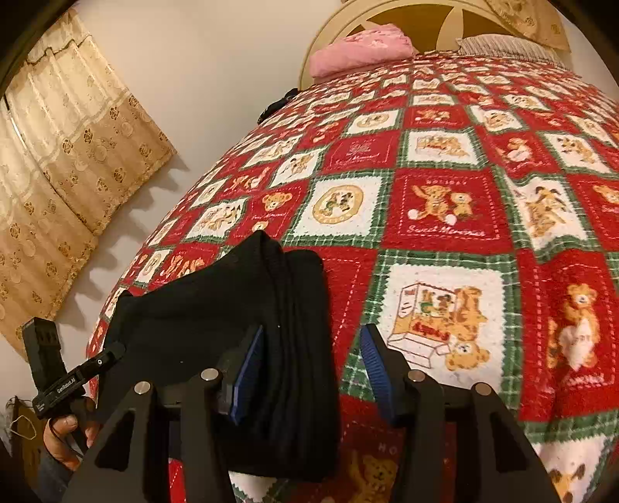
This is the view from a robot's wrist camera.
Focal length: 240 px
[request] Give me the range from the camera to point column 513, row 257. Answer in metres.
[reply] 0.106 metres, roughly.
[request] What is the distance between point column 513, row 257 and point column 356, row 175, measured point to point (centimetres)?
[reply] Somewhere around 16.6 centimetres.
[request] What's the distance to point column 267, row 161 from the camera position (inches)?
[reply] 15.5 inches, roughly.
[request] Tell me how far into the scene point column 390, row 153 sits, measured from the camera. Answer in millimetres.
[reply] Around 223 millimetres.
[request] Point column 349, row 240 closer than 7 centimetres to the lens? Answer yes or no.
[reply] no
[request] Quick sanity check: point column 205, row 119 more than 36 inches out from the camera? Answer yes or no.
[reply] yes
